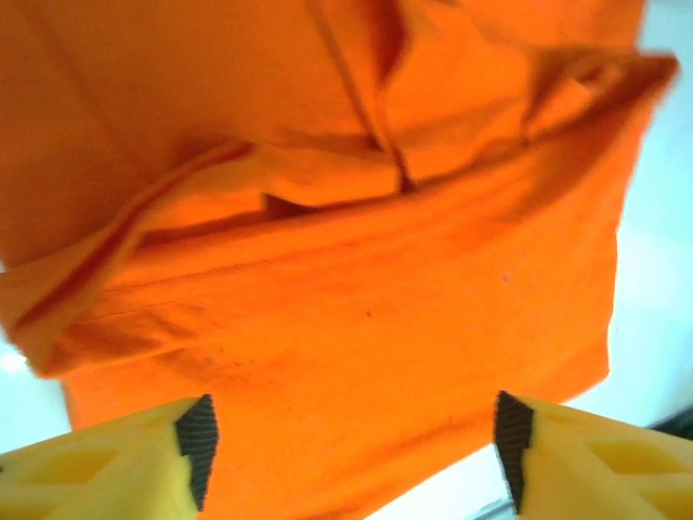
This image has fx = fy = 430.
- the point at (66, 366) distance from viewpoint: 11 cm
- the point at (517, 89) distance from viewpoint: 18 cm
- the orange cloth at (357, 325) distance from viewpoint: 18 cm
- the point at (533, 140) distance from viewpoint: 19 cm
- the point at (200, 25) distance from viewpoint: 12 cm
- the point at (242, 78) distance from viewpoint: 13 cm
